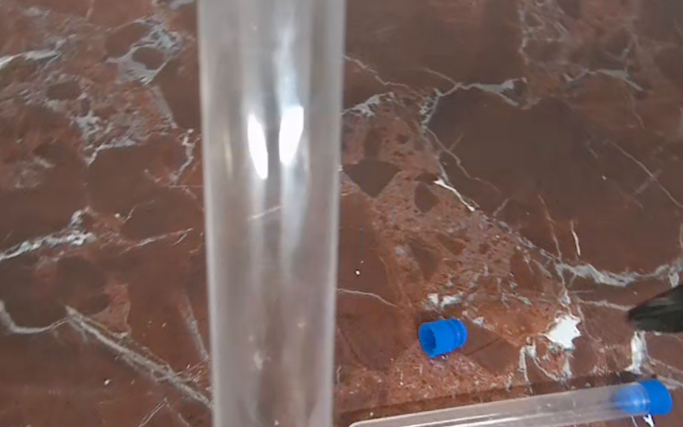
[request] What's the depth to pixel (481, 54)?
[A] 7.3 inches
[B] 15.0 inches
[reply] [B]
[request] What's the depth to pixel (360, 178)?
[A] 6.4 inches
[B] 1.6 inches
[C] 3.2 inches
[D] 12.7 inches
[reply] [D]
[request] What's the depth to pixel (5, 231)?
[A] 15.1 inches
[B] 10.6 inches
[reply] [B]
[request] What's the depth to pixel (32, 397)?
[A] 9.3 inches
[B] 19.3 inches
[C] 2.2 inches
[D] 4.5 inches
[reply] [A]
